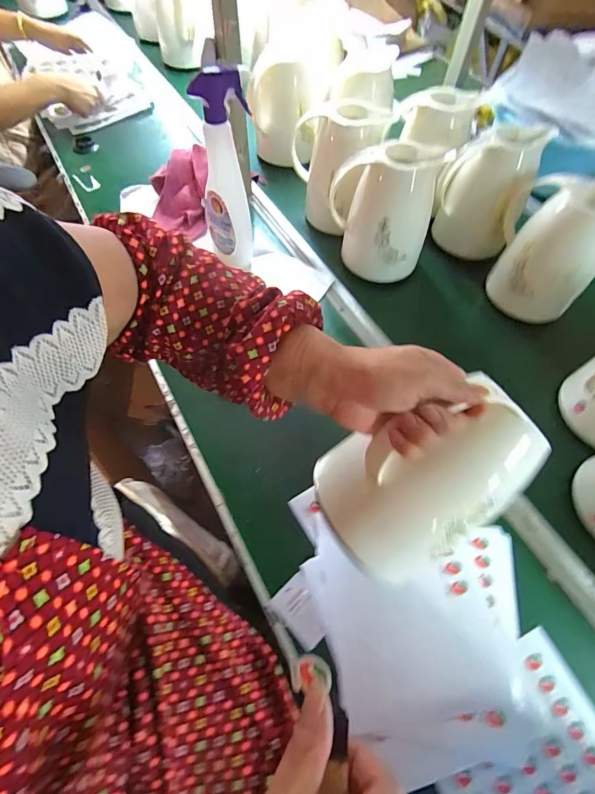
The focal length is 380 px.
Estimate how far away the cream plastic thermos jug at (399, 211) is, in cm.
66.7
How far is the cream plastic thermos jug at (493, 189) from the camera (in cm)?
69.7
